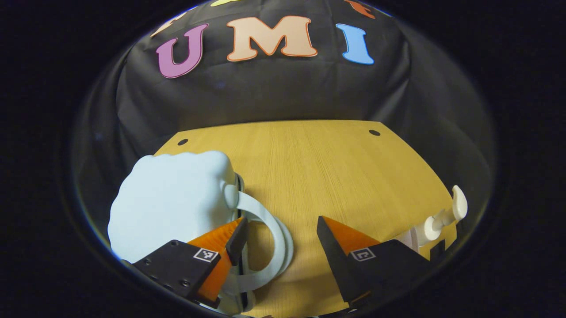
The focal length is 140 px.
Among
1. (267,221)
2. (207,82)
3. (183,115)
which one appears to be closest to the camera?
(267,221)

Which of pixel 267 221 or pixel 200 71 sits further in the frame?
pixel 200 71

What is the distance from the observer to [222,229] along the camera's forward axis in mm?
111

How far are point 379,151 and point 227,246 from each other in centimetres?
51.3

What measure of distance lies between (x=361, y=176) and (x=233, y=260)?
1.145 ft

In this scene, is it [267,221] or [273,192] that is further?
[273,192]

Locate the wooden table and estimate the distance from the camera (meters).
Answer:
[335, 172], 0.345 meters

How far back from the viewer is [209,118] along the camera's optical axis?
1.865 ft

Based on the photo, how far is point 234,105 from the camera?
53.3 centimetres

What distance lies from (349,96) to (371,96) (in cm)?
12.4

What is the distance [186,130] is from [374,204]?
0.846 metres

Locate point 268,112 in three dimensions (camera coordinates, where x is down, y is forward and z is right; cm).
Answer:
(-24.7, 57.6, -6.4)

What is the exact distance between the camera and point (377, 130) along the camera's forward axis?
54.2 cm

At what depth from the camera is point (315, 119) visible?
2.015 feet

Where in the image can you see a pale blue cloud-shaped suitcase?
(170, 200)

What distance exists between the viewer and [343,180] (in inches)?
12.58

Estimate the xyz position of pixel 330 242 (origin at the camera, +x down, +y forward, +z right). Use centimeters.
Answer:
(7.8, 9.9, 4.1)

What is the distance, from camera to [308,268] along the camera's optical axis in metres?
0.166

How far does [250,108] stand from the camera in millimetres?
555
